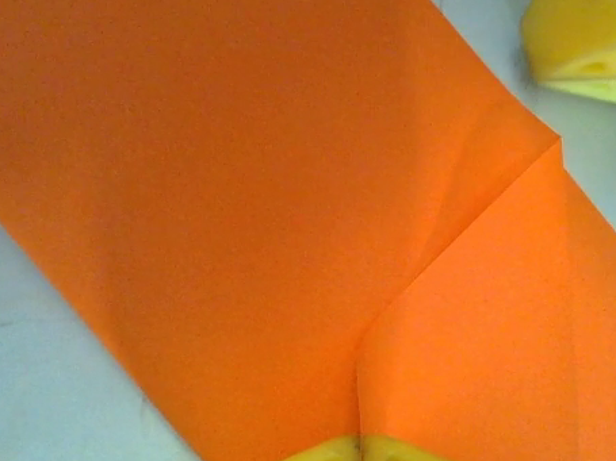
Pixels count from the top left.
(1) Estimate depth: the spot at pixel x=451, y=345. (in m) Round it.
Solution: I'd say 0.10 metres.
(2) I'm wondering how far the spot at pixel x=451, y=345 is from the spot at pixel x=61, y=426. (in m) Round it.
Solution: My estimate is 0.07 metres.
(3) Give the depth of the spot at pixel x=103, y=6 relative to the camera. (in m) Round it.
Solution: Estimated at 0.11 metres.
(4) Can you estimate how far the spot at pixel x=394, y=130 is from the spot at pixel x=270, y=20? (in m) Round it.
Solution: Somewhere around 0.03 metres.
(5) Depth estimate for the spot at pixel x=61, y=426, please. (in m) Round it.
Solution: Looks like 0.09 metres.
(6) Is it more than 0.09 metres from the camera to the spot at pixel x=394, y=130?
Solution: Yes
